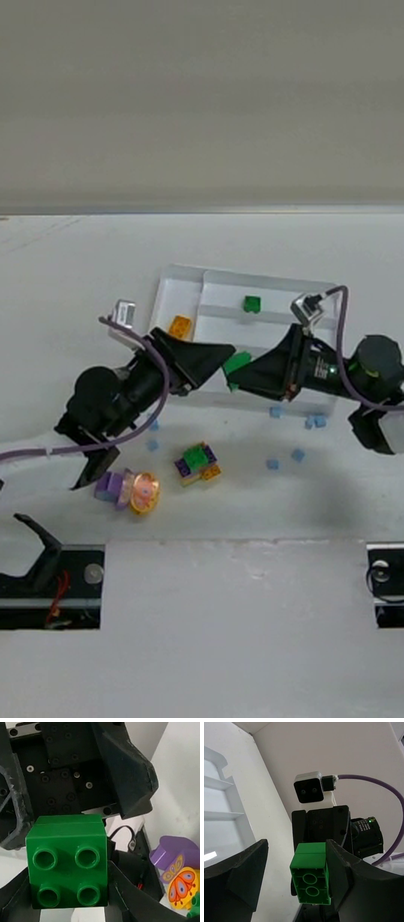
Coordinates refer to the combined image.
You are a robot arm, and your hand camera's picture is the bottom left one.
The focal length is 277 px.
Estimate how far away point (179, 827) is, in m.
0.45
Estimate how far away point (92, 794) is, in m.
0.21
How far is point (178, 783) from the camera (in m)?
0.49
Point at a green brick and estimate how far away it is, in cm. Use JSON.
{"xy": [68, 862], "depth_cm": 11.0}
